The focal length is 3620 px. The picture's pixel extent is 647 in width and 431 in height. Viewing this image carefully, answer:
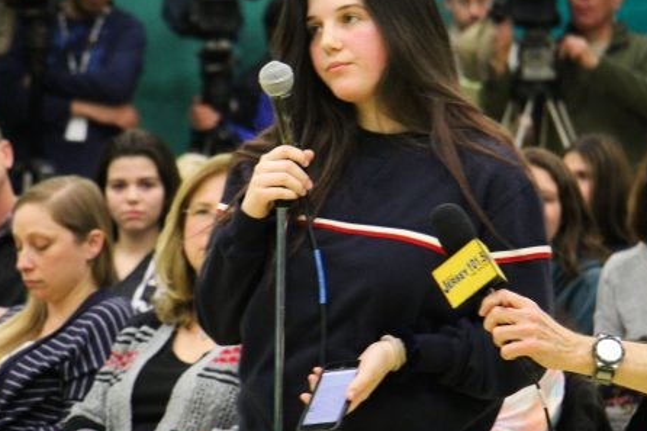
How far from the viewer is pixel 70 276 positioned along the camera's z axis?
350 inches

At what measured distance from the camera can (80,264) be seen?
893 cm

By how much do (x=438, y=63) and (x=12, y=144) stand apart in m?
7.53

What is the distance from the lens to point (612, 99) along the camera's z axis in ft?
43.1

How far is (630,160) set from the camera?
13262 mm

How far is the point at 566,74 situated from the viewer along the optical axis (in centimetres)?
1304

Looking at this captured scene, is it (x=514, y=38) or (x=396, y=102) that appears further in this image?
(x=514, y=38)

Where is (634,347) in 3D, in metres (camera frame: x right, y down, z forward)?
(0.43, 0.18, 5.04)

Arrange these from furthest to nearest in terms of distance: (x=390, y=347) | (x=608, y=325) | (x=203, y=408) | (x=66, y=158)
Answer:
(x=66, y=158) > (x=608, y=325) > (x=203, y=408) > (x=390, y=347)

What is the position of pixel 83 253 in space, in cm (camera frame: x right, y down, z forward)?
(-59, 9, 896)

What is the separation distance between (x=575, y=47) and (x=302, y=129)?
7051 millimetres

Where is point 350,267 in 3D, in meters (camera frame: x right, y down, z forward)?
(0.04, 0.08, 5.48)

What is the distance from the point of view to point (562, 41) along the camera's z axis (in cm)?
1296

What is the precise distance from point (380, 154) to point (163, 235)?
9.51ft

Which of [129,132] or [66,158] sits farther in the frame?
[66,158]

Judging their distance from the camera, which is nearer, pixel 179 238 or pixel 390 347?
pixel 390 347

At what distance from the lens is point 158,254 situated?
8.45 metres

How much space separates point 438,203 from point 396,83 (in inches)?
12.4

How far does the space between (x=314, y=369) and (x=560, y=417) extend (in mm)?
2637

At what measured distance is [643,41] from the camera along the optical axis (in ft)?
43.9

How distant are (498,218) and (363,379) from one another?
1.52 ft

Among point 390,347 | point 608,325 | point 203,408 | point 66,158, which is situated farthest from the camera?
point 66,158

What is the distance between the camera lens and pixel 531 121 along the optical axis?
12.8 metres
